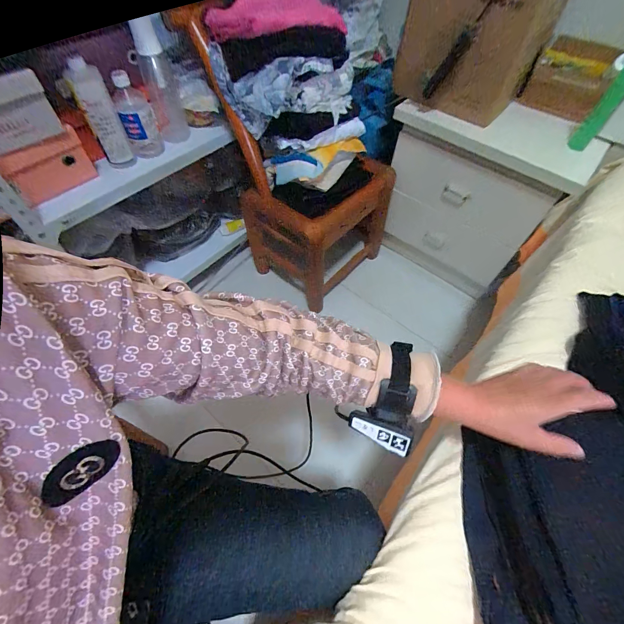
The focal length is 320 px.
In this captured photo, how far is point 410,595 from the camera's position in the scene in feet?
1.12

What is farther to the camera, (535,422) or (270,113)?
(270,113)

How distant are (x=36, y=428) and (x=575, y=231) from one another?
2.757ft

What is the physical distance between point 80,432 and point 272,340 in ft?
0.48

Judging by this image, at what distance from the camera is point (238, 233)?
1063 mm

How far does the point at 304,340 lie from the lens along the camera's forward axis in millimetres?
304

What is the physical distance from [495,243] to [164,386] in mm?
1038

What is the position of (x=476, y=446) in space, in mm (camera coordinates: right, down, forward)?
(210, 172, 415)

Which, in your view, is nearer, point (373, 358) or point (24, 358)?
point (24, 358)

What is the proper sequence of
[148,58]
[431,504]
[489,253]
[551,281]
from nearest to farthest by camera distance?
[431,504]
[551,281]
[148,58]
[489,253]

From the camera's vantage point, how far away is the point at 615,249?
593mm

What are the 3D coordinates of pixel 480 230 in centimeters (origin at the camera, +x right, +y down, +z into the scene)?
(50.9, -24.8, 98.2)

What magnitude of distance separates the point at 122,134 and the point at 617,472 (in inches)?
38.51

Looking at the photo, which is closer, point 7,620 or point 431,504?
point 7,620

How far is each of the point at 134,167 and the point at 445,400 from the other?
31.04 inches

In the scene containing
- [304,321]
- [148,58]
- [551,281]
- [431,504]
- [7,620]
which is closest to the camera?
[7,620]

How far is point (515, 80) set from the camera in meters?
0.83

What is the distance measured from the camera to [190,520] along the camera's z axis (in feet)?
1.24

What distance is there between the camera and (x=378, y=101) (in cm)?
95.2

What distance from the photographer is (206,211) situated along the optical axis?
97.9cm

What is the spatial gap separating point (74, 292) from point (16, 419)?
0.07m

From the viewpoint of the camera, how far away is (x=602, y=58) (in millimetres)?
801

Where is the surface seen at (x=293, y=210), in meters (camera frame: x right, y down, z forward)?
(-0.051, -0.281, 0.901)
